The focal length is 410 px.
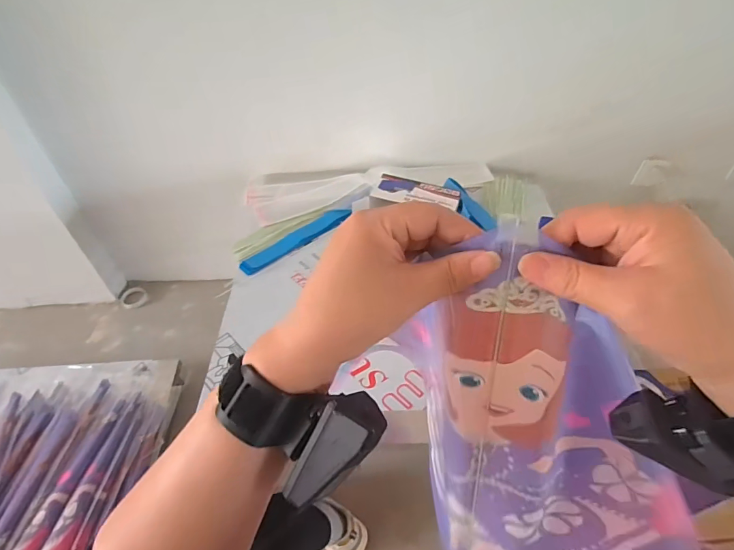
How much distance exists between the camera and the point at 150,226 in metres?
1.40

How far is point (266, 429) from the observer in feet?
0.74

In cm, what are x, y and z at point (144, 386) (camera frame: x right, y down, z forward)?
(-56.7, 28.5, 104.5)

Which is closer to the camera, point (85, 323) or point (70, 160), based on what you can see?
point (70, 160)

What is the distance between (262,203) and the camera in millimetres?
1041

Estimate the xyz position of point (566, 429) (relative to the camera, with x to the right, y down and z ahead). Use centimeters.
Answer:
(16.2, 12.6, 33.4)

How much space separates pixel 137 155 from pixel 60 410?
2.476 feet

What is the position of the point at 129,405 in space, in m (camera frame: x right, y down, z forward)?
(-0.581, 0.319, 1.007)

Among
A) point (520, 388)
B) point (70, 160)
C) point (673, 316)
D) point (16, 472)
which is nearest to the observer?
point (673, 316)

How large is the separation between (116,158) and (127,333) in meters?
0.55

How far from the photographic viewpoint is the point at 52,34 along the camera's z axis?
1.00 meters

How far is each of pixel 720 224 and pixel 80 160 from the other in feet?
6.50

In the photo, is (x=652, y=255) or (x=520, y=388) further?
(x=520, y=388)

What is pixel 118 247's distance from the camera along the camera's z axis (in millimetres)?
1364

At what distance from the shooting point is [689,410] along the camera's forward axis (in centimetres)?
22.7

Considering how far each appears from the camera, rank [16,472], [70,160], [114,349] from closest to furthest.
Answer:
1. [16,472]
2. [70,160]
3. [114,349]

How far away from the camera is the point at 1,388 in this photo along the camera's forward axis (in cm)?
107.6

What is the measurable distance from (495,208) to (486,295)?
33.61 inches

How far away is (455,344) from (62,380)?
1.19 meters

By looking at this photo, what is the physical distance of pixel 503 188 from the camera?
1.10 metres

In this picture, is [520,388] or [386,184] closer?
[520,388]

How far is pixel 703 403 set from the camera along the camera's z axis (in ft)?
0.74

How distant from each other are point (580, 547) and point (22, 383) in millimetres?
1292
